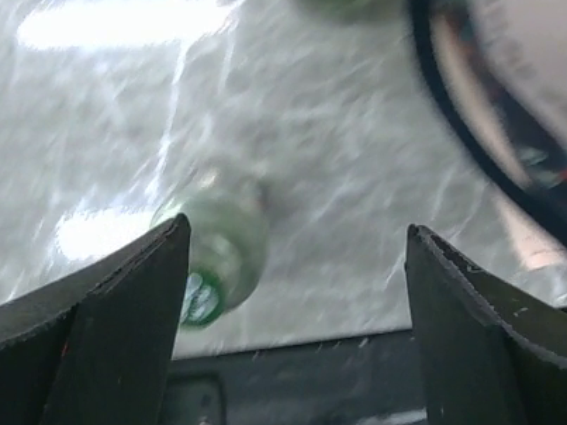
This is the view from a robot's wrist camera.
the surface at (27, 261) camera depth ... 393 millimeters
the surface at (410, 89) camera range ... 380 millimeters
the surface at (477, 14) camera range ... 201 millimeters
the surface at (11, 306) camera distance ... 92 millimeters
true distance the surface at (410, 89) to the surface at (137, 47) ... 189 millimeters
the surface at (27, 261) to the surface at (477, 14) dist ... 334 millimeters
